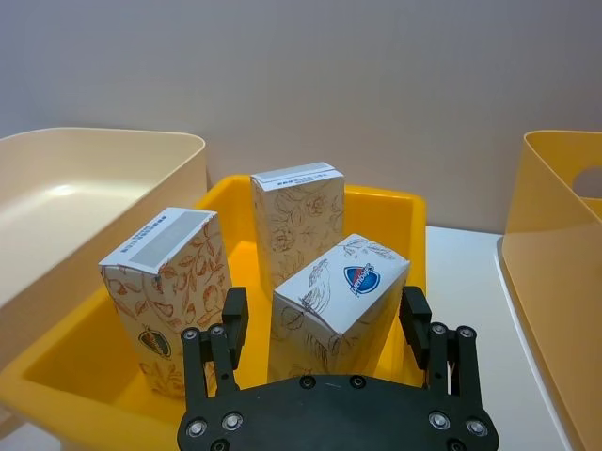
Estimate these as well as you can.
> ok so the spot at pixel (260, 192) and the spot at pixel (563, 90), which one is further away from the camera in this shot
The spot at pixel (563, 90).
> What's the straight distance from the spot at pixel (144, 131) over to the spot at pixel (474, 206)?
Approx. 392 millimetres.
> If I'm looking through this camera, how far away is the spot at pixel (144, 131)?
Approx. 450 millimetres.
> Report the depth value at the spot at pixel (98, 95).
Approx. 442 millimetres.
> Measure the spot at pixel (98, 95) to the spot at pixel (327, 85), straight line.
Approx. 283 millimetres.
